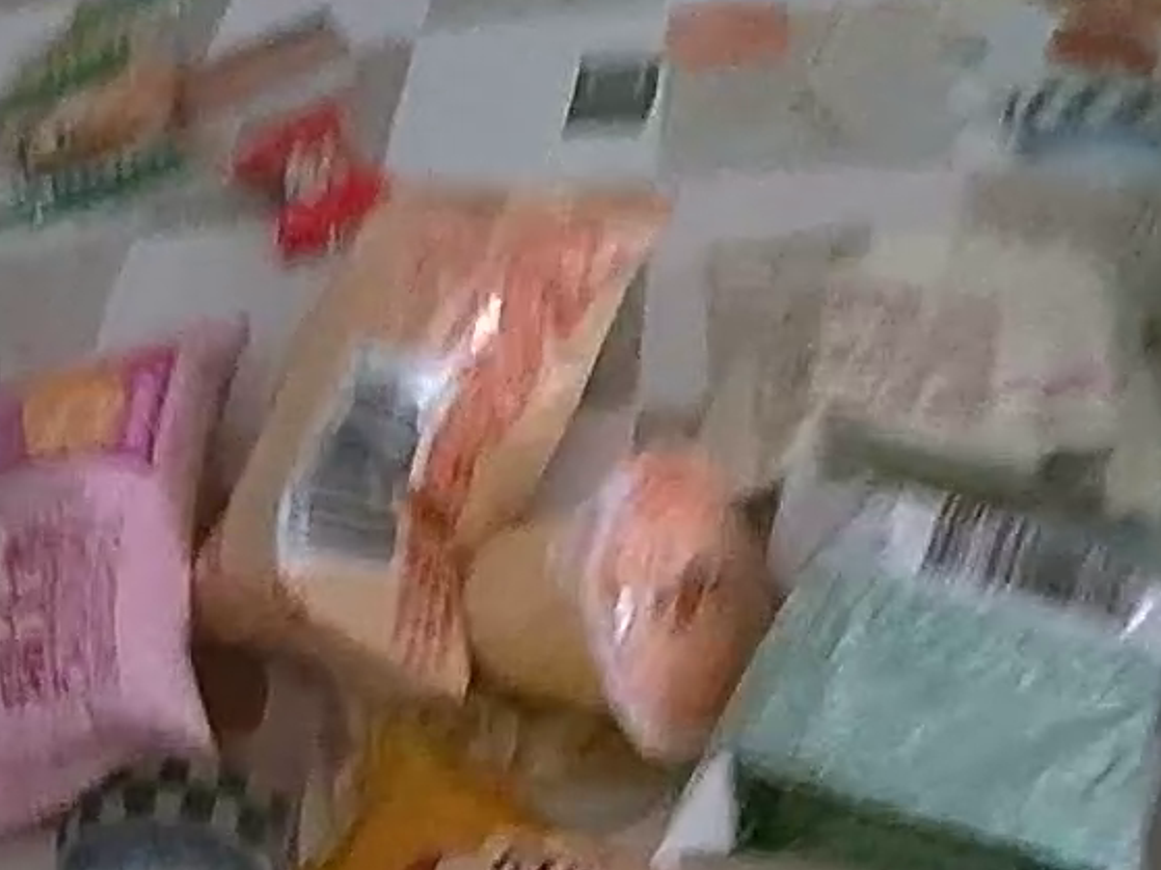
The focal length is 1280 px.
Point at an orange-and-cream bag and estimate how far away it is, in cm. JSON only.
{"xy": [435, 439], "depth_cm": 20.5}
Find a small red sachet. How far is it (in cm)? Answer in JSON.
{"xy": [310, 179], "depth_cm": 27.0}
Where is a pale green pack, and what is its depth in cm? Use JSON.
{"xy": [954, 729], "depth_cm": 17.7}
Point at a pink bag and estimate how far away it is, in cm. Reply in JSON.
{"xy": [71, 605], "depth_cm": 20.1}
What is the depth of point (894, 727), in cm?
17.8
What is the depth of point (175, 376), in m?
0.234
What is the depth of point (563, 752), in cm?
21.4
